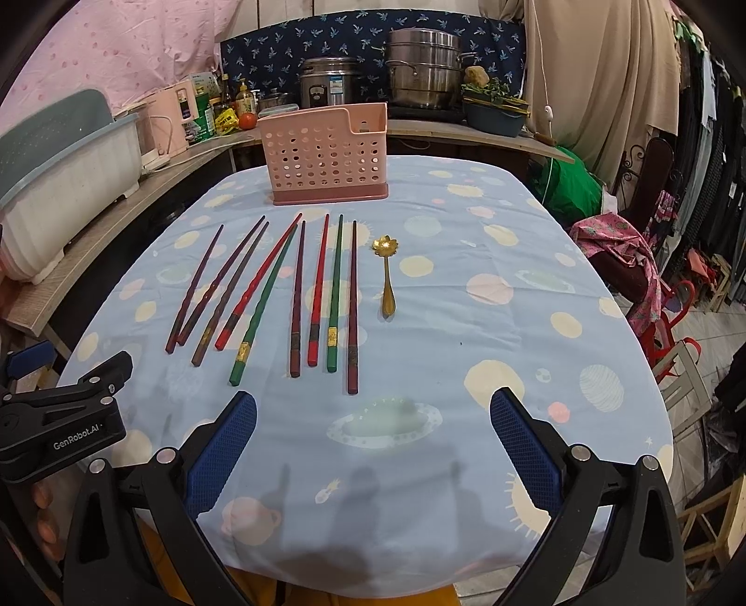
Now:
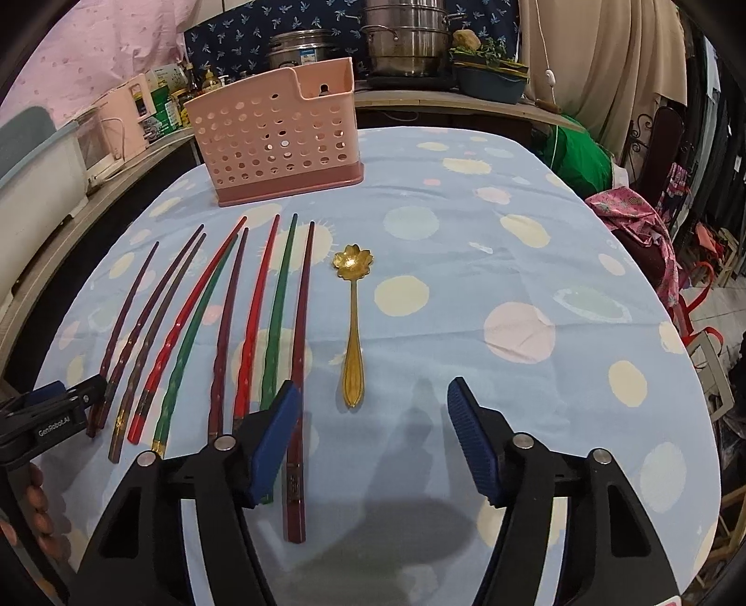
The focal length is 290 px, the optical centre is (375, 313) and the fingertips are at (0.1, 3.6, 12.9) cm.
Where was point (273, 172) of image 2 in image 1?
[323, 183]
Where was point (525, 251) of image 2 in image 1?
[498, 247]
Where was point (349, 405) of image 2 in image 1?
[386, 318]
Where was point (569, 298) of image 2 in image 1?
[526, 275]
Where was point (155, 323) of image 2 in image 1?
[235, 276]
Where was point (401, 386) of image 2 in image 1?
[417, 310]
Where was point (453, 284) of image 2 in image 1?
[449, 262]
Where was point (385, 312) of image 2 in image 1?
[407, 274]
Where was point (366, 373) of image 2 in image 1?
[396, 303]
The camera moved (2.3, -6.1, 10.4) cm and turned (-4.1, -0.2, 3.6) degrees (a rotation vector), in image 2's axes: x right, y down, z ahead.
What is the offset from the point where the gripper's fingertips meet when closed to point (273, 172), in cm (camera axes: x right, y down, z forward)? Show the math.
Match in image 1: (323, 183)
Lens distortion: too large to triangulate
Estimated depth ≈ 27.9 cm
Right of the camera ≈ -11.2 cm
Down from the camera ≈ -15.6 cm
From the fingertips = (right, down, depth) - fingertips = (-11.2, -15.6, 27.9) - (0.1, 3.6, 12.9) = (-11.3, -19.2, 15.0) cm
If I closed now, would that point be between the fingertips? no
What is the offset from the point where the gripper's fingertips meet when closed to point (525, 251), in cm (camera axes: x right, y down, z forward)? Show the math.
Match in image 1: (498, 247)
Lens distortion: too large to triangulate
Estimated depth ≈ 20.6 cm
Right of the camera ≈ 12.1 cm
Down from the camera ≈ -4.9 cm
From the fingertips = (right, down, depth) - fingertips = (12.1, -4.9, 20.6) - (0.1, 3.6, 12.9) = (12.0, -8.5, 7.7) cm
If I closed now, would that point be between the fingertips? no
